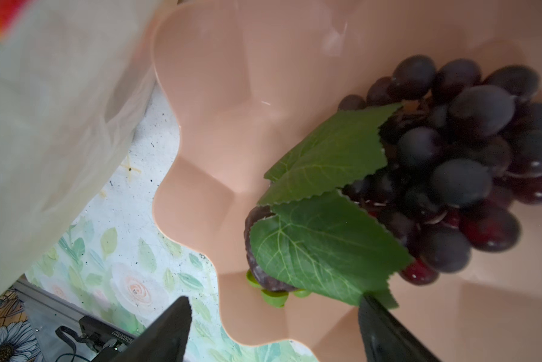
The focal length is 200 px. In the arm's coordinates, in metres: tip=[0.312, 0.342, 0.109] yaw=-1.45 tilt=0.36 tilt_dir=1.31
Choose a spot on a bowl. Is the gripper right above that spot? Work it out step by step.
Bowl: at (216, 109)
Where the gripper would land: (284, 277)
Gap right in the picture ~ -0.053 m
Gap up in the picture ~ 0.083 m
Picture right, in the arm's axes = (cos(yaw), sin(yaw)) = (cos(-1.45), sin(-1.45)) = (0.121, -0.993)
Picture up, in the arm's axes = (-sin(yaw), cos(yaw)) = (0.993, 0.121)
Move = gap right * picture right + gap up * picture up = -0.053 * (0.121, -0.993) + 0.083 * (0.993, 0.121) = (0.076, 0.063) m
Target = tip + move = (0.312, 0.342) + (0.076, 0.063) = (0.388, 0.405) m
Distance to move = sqrt(0.076**2 + 0.063**2) = 0.099 m
Lined up (within 0.02 m)? 0.099 >= 0.02, so no
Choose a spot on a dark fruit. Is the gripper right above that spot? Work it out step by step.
Dark fruit: at (257, 272)
Where the gripper would land: (284, 277)
Gap right in the picture ~ -0.019 m
Gap up in the picture ~ -0.005 m, after correcting for the viewing angle (in raw pixels, the point is above the landing spot)
Picture right, in the arm's axes = (cos(yaw), sin(yaw)) = (cos(-1.45), sin(-1.45)) = (0.121, -0.993)
Picture up, in the arm's axes = (-sin(yaw), cos(yaw)) = (0.993, 0.121)
Move = gap right * picture right + gap up * picture up = -0.019 * (0.121, -0.993) + (-0.005) * (0.993, 0.121) = (-0.007, 0.018) m
Target = tip + move = (0.312, 0.342) + (-0.007, 0.018) = (0.305, 0.360) m
Distance to move = sqrt((-0.007)**2 + 0.018**2) = 0.019 m
Lined up (within 0.02 m)? 0.019 < 0.02, so yes
